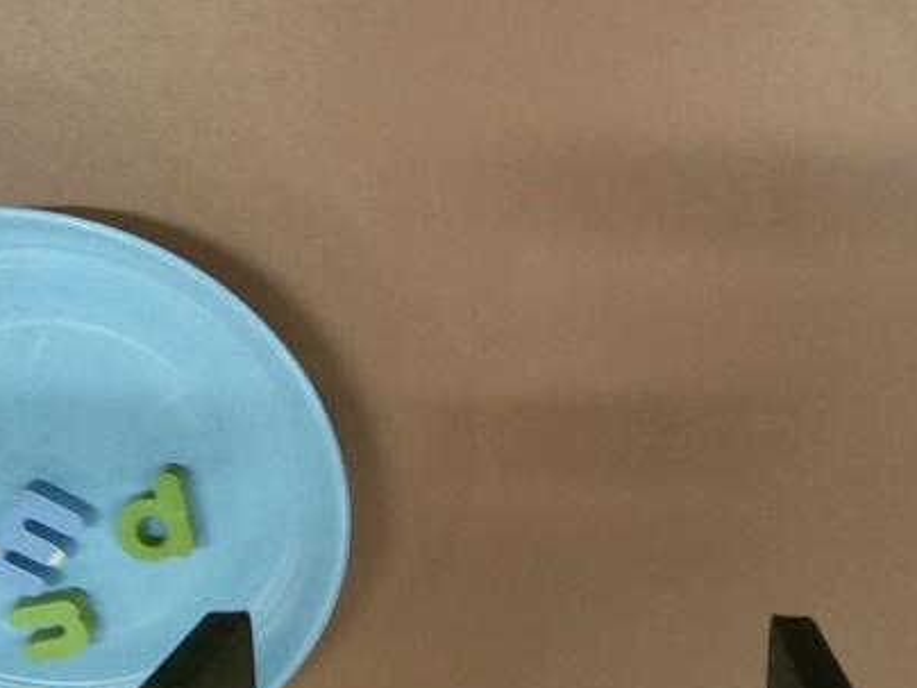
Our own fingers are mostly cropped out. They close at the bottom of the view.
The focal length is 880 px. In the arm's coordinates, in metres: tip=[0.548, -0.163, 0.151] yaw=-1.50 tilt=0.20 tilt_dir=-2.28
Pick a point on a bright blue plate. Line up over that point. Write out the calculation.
Bright blue plate: at (80, 462)
Where the gripper would land: (474, 407)
Error right in the picture ≈ -0.135 m
Error up in the picture ≈ -0.009 m
Picture right, in the arm's axes = (cos(yaw), sin(yaw)) = (cos(-1.50), sin(-1.50)) = (0.071, -0.997)
Picture up, in the arm's axes = (-sin(yaw), cos(yaw)) = (0.997, 0.071)
Move = error right × picture right + error up × picture up = -0.135 × (0.071, -0.997) + (-0.009) × (0.997, 0.071) = (-0.019, 0.134) m
New position = tip + move = (0.548, -0.163) + (-0.019, 0.134) = (0.529, -0.029) m
Length of the move = √((-0.019)² + 0.134²) = 0.135 m
Lined up before the move (within 0.02 m)? 0.135 ≥ 0.02, so no
